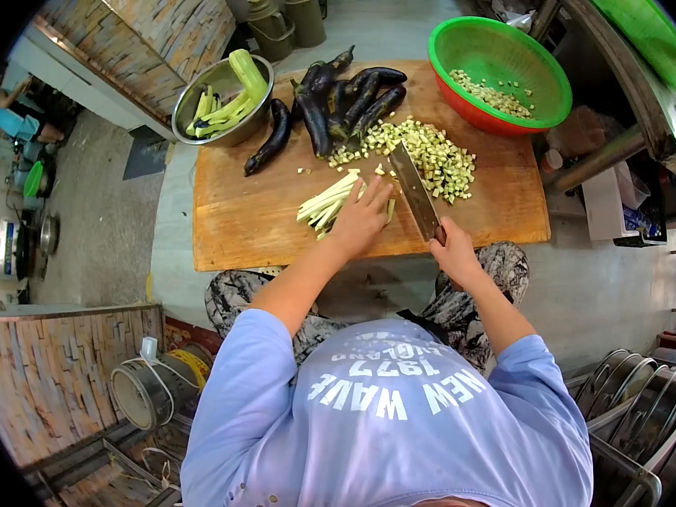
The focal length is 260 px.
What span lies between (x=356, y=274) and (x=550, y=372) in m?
0.68

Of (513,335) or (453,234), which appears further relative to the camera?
(453,234)

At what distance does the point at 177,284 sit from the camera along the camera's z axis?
96.0 cm

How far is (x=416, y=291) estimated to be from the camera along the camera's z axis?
851 mm

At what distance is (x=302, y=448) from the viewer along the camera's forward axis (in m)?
0.16

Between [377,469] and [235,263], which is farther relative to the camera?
[235,263]

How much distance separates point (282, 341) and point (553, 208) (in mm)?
935

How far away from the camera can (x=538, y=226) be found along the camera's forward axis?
47.5cm

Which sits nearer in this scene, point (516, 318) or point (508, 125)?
point (516, 318)

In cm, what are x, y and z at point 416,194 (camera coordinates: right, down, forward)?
(14.6, -11.0, 46.3)

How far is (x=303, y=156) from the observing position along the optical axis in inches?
22.00

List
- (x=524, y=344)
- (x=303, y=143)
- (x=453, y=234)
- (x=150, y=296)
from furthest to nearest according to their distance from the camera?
(x=150, y=296) > (x=303, y=143) > (x=453, y=234) > (x=524, y=344)

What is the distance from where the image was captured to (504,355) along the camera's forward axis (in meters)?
0.30

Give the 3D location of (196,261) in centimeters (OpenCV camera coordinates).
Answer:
(-34.3, 1.8, 56.4)

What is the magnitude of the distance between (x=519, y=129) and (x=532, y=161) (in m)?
0.12

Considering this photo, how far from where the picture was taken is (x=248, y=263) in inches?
21.68

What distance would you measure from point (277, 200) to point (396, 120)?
32.6 cm

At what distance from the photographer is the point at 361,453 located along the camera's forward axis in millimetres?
162

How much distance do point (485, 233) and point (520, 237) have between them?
99 millimetres

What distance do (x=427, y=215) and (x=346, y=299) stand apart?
0.50 metres

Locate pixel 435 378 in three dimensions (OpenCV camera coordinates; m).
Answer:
(0.106, 0.139, 0.249)

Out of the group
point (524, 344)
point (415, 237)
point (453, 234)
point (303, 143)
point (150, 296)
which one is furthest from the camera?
point (150, 296)

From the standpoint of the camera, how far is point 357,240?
434 mm
